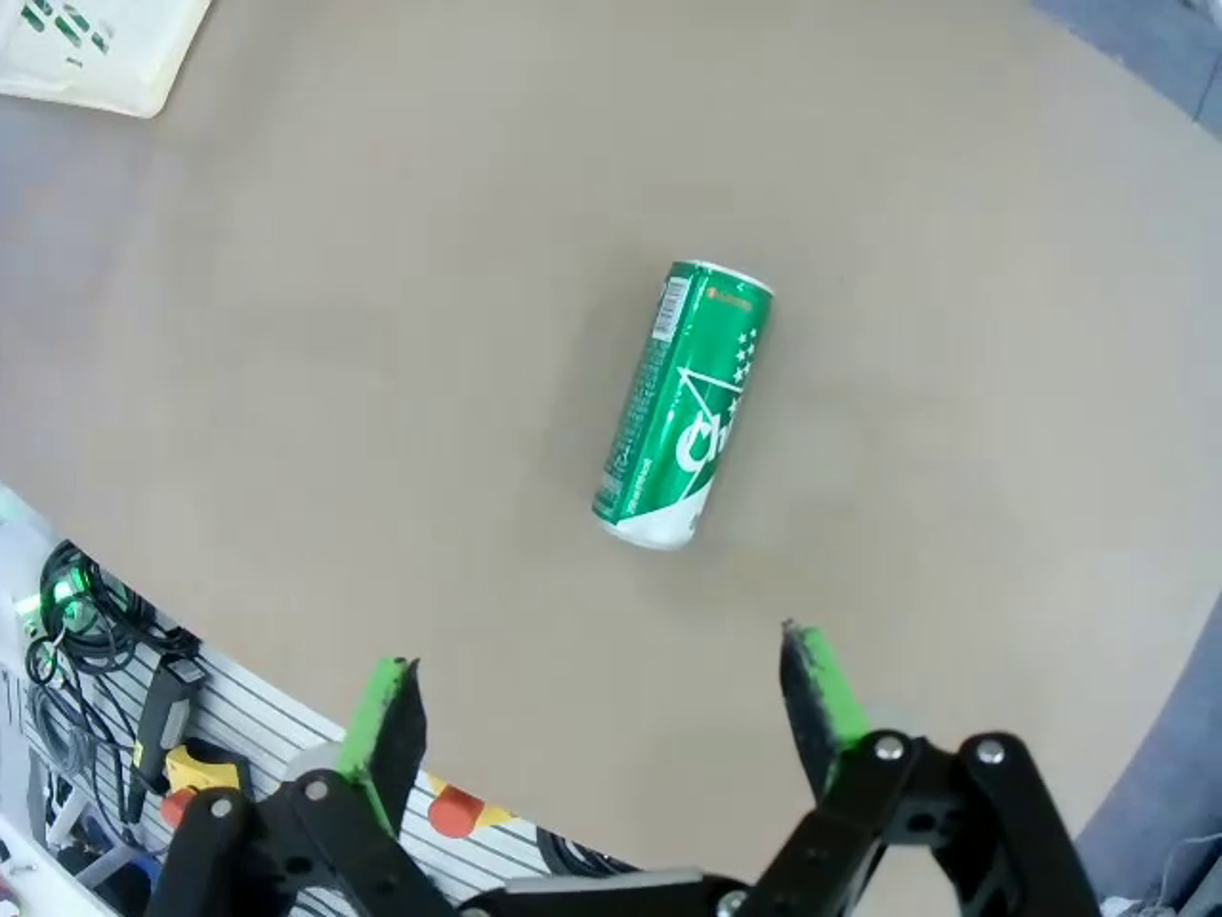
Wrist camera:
Q1. How long is the green can physically?
A1. 133 mm

Q2. open gripper how much for the green can?
A2. 50 mm

